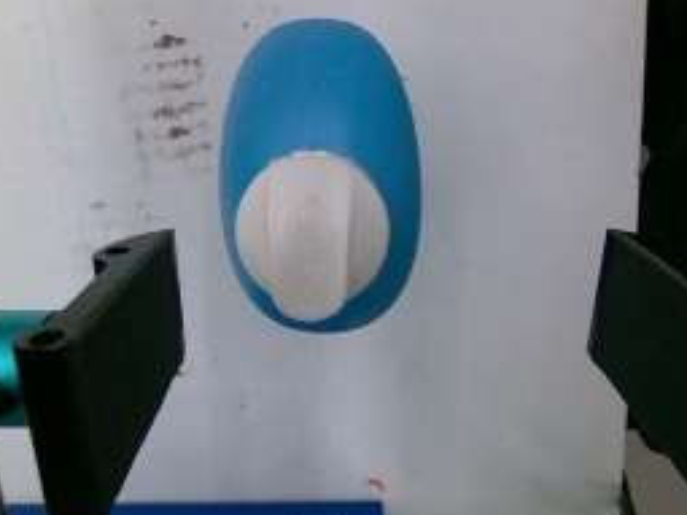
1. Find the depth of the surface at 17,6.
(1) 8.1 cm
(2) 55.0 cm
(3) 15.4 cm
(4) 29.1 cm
4
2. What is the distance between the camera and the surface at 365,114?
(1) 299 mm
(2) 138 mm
2
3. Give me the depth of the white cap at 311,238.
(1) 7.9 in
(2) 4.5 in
2
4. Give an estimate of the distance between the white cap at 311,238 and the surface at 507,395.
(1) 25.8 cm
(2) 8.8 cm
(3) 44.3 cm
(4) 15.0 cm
1
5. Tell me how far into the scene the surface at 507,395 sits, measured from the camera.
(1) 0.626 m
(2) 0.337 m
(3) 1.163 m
2
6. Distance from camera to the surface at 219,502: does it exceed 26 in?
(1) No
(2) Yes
1
